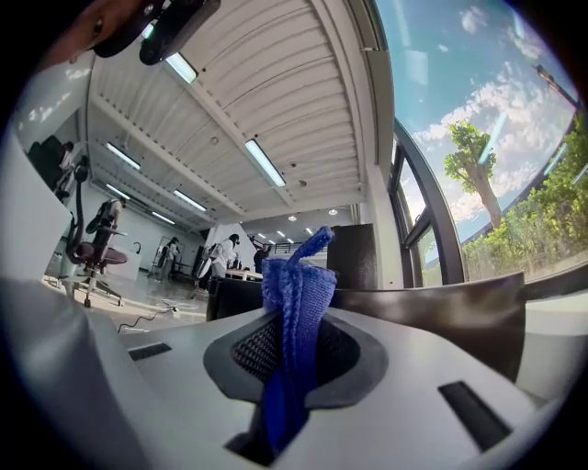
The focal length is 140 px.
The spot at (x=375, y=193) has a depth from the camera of 197 cm.
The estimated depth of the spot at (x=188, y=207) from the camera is 442 cm.
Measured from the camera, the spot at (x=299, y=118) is 190 cm away.
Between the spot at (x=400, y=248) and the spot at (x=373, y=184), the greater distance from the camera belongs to the spot at (x=373, y=184).
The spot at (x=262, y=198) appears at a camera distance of 409 cm.
